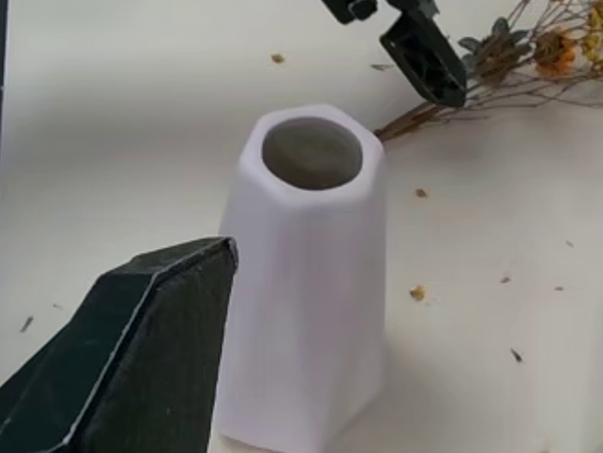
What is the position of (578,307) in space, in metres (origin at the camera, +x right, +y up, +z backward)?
(0.139, -0.041, -0.355)

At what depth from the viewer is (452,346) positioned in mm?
336

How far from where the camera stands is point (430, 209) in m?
0.382

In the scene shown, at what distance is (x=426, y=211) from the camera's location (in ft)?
1.249

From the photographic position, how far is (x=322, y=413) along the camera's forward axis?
0.276m

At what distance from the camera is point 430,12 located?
0.335 meters

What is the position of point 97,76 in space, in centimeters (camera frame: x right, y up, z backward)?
(-11.1, 8.3, -41.6)

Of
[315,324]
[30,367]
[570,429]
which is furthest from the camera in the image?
[570,429]

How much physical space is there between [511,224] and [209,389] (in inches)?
12.25

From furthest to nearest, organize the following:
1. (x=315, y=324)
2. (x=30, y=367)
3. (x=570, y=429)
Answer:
(x=570, y=429), (x=315, y=324), (x=30, y=367)

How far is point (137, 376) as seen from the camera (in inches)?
2.79

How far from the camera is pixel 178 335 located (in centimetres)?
8.3

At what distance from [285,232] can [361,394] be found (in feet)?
0.317

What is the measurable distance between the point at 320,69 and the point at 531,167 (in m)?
0.137

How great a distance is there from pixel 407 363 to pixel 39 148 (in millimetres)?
211

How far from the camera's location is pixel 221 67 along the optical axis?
1.405 ft

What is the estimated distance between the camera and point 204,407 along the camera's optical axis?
93 mm

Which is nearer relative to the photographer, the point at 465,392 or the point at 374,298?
the point at 374,298

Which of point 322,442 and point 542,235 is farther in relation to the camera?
point 542,235

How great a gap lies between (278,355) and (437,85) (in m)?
0.172

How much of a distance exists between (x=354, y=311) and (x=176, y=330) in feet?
0.539

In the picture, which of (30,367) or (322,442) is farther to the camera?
(322,442)

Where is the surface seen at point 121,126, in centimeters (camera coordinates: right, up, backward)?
(-9.3, 5.3, -39.6)
